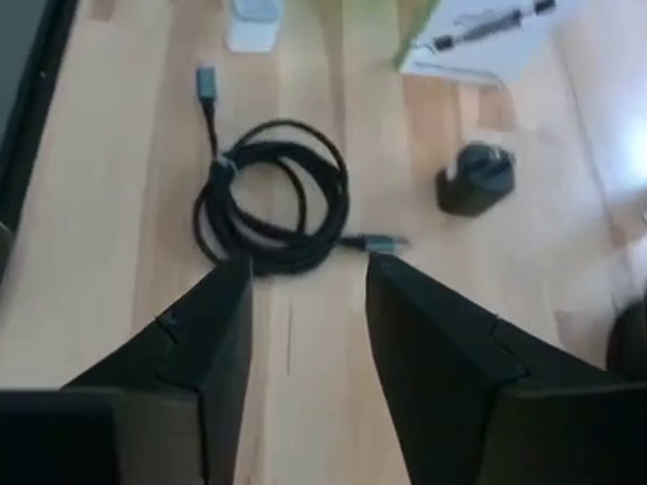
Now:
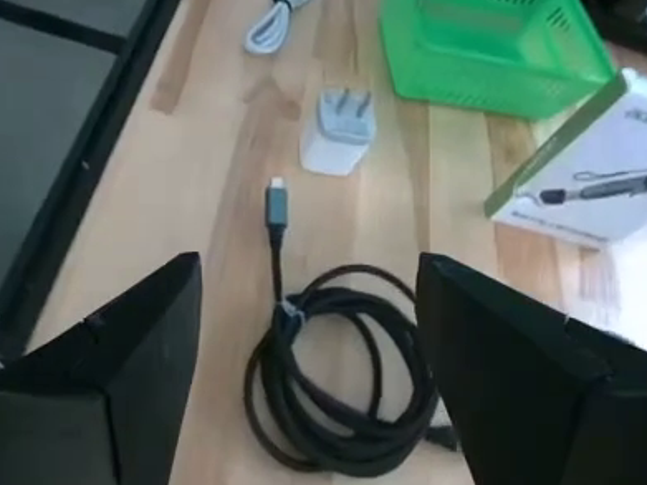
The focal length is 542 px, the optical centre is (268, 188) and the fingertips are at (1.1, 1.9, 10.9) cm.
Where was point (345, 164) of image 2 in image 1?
[266, 42]
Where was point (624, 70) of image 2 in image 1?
out of view
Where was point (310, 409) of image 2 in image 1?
[248, 232]
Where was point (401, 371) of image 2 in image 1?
[319, 198]
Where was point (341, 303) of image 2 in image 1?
[267, 152]
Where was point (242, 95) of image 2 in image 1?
out of view
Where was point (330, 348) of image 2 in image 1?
[262, 188]
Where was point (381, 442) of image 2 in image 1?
[304, 247]
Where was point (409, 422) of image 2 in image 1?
[324, 231]
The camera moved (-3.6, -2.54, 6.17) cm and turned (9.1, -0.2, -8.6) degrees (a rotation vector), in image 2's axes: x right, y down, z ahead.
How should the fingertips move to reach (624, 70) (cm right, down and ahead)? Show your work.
Match in image 1: out of view, so can't triangulate
Estimated depth ≈ 25.0 cm
Right of the camera ≈ 16.7 cm
Down from the camera ≈ -5.5 cm
Offset = (right, down, depth) - fingertips = (16.7, -5.5, 25.0) - (1.1, 1.9, 10.9) = (15.6, -7.4, 14.1) cm
Would closing now pinch that exact spot? no
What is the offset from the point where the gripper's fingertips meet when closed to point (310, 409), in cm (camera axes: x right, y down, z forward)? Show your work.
Match in image 1: (248, 232)
Lens distortion: small
With the camera's turn undone = (248, 232) rotated by (-9.1, 0.2, 8.6) degrees = (236, 317)
Shift in y = 317 - 409 = -92 px
Pixels from centre = 317 - 188 = 129 px
Depth = (focal length × move down - pixels from centre × move ahead) / shift = (542 × (-2.54) - 129 × 6.17) / (-92) = (-1376.68 - 795.93) / (-92) = -2172.61 / (-92) = 23.6 cm
Right of the camera = (x - centre x) × depth / focal length = (310 - 268) × 23.6 / 542 = 1.8 cm
Down from the camera = (y - centre y) × depth / focal length = (409 - 188) × 23.6 / 542 = 9.6 cm
Offset = (right, down, depth) - fingertips = (1.8, 9.6, 23.6) - (1.1, 1.9, 10.9) = (0.7, 7.7, 12.7) cm
Would closing now pinch that exact spot? no
